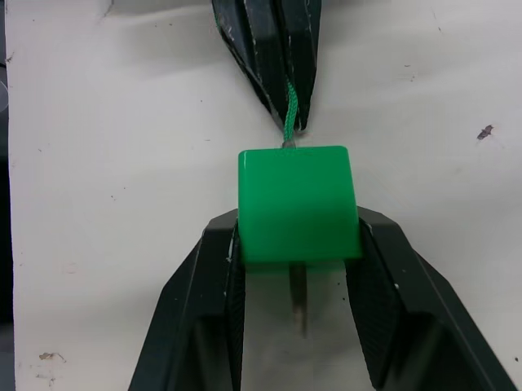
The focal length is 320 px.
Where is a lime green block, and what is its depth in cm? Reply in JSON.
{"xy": [298, 208], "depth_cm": 7.5}
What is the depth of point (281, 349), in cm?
8.8
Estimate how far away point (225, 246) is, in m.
0.071
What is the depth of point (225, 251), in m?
0.070
